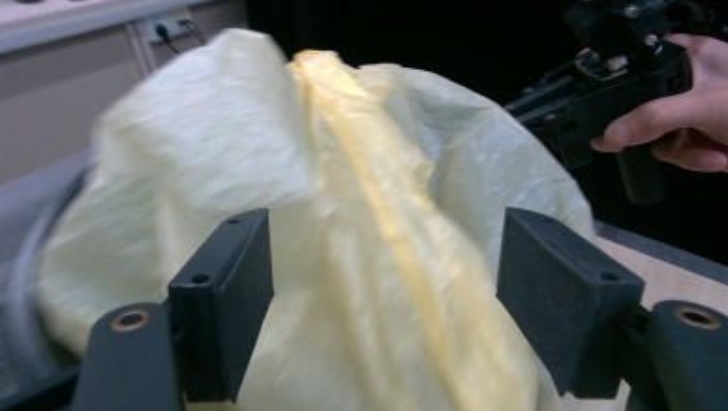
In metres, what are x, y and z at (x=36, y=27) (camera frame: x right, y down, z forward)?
(-0.920, -0.501, 1.124)

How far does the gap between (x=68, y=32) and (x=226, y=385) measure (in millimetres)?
1502

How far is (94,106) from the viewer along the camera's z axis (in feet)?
4.410

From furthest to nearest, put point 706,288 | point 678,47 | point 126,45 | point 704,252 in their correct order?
point 126,45 → point 704,252 → point 706,288 → point 678,47

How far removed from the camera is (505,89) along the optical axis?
3.946ft

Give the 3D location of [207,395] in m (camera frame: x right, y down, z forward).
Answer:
(-0.029, 0.035, 0.074)

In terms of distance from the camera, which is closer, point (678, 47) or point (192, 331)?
point (192, 331)

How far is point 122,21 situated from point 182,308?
61.09 inches

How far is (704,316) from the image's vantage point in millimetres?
64

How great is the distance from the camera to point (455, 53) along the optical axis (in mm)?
1227

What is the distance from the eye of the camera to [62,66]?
122.6 cm

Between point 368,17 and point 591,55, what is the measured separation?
118.6 centimetres

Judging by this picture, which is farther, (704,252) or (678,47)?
(704,252)

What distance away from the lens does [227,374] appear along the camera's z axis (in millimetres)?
74

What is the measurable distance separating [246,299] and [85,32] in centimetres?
152.7

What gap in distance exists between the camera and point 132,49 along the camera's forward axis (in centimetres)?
136.6

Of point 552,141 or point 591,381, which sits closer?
point 591,381

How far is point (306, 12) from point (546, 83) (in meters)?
1.255

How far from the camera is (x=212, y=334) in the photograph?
71 millimetres

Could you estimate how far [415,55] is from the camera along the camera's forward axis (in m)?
1.303

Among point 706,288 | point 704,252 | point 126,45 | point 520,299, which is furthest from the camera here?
point 126,45

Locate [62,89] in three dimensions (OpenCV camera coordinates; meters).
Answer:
(-0.941, -0.364, 1.249)

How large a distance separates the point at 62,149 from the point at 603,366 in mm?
1630
